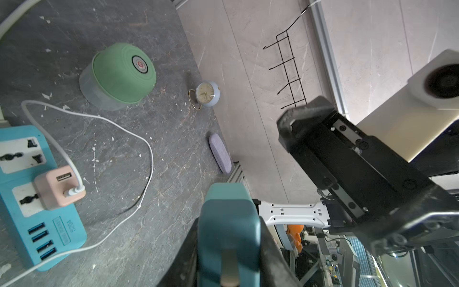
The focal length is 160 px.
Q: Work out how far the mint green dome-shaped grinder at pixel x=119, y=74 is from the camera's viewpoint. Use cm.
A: 24 centimeters.
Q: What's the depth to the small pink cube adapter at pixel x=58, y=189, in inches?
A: 7 inches.
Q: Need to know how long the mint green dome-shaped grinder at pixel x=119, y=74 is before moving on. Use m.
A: 0.13 meters.
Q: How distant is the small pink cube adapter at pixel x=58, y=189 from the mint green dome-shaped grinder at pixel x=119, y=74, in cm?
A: 16 centimeters.
